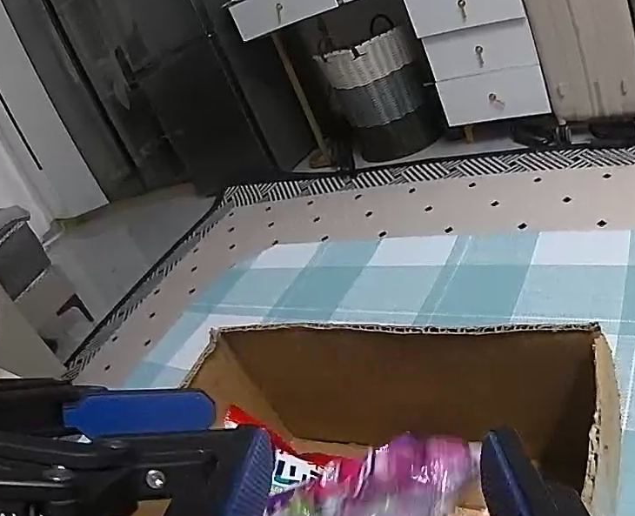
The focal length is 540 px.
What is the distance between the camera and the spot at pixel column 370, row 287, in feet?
Roughly 1.5 ft.
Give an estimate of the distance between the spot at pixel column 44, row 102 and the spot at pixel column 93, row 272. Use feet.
Roughly 3.7 ft.
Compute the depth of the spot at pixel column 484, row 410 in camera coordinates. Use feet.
Roughly 0.8 ft.
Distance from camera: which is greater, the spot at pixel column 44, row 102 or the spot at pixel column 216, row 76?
The spot at pixel column 44, row 102.
